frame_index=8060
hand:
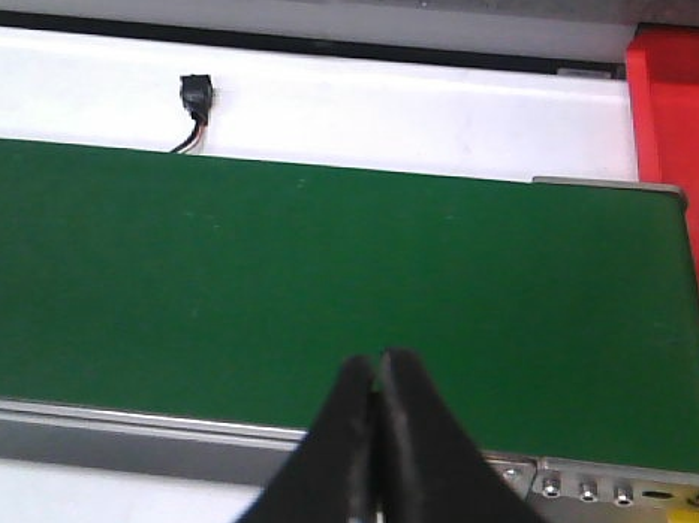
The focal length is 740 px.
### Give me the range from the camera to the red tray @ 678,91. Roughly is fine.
0.51 m

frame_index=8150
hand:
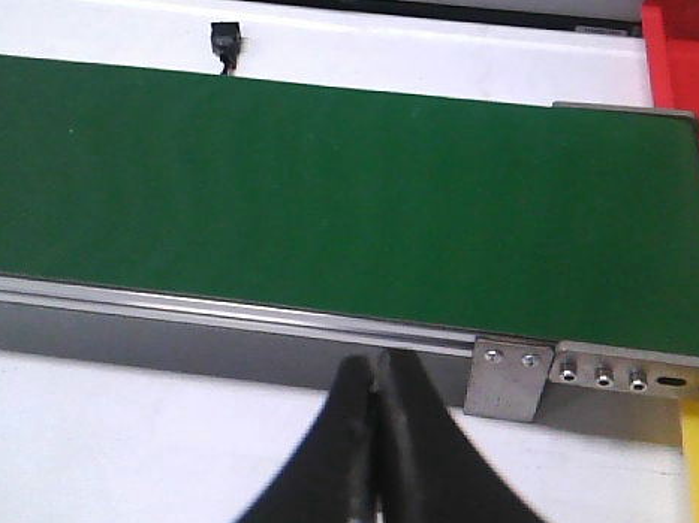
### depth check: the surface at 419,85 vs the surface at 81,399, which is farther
the surface at 419,85

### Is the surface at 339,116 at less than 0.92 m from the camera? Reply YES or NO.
YES

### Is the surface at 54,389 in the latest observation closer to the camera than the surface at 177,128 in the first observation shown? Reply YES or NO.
YES

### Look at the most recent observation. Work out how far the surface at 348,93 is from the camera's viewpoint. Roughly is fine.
0.41 m

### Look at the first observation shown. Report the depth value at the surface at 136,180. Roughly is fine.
0.39 m

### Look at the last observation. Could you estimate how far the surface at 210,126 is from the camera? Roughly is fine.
0.39 m

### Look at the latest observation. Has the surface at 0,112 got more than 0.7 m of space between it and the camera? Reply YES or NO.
NO

